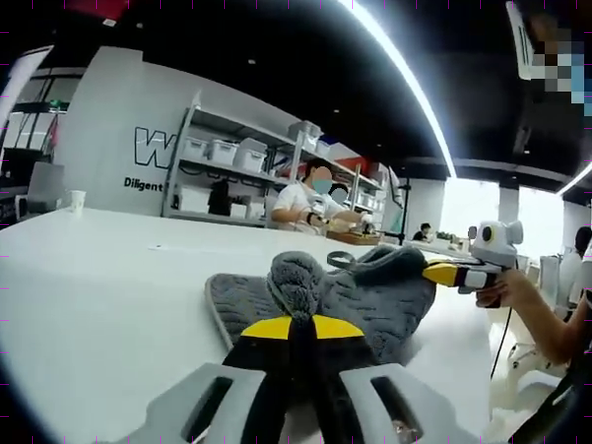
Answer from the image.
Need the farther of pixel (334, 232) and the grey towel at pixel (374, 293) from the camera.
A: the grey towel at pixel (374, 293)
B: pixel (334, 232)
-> B
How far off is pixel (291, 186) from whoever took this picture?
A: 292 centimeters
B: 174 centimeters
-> B
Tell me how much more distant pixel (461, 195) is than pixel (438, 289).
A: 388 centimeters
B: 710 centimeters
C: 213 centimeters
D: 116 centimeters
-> A
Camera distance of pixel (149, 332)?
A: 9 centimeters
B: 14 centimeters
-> B
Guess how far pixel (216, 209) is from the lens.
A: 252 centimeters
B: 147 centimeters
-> A
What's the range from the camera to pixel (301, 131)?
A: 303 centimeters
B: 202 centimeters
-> A
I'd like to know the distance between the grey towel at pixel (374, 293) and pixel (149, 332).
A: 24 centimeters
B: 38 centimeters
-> A
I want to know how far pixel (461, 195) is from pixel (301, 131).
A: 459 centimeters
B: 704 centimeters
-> A
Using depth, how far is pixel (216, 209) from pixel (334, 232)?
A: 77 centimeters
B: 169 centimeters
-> B
